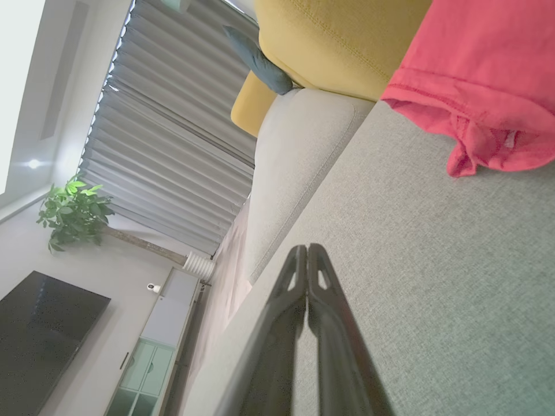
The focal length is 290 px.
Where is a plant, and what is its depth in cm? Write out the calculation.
Location: (69, 211)
Edge pixels: (38, 218), (107, 206)
Size in pixels = √((107 − 38)² + (218 − 206)²) = 70 px
Actual size ≈ 71.7 cm
Distance from the camera = focal length × actual size ÷ size in pixels = 290 × 71.7 ÷ 70 = 297.0 cm
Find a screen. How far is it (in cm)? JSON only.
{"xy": [15, 341], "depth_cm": 204.3}
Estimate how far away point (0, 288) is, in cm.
235.2
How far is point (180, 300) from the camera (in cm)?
291.0
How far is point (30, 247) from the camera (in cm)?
280.3
